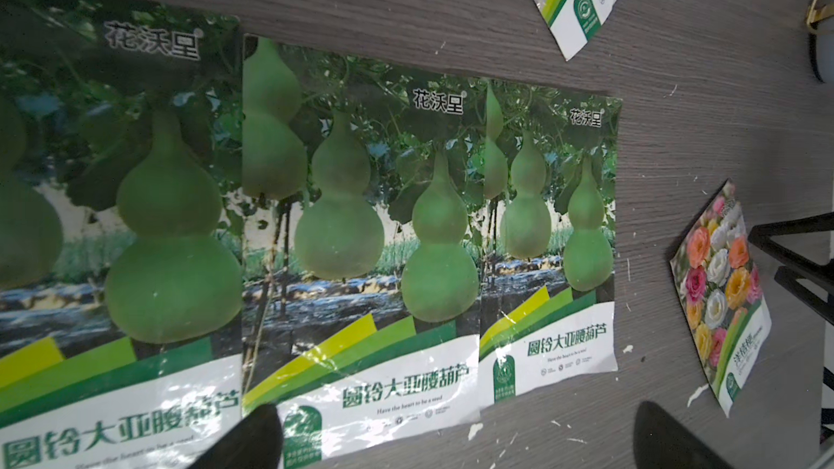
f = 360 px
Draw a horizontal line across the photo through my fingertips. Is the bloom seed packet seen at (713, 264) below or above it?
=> above
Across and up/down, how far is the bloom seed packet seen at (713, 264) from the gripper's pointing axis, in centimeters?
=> right: 22.9 cm / down: 8.8 cm
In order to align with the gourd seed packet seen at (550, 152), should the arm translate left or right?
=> right
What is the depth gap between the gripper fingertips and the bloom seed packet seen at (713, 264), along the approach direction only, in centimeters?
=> ~20.4 cm
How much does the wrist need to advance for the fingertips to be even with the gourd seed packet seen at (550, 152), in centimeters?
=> ~15.5 cm
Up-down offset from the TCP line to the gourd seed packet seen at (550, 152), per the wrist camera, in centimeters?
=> up: 2.2 cm
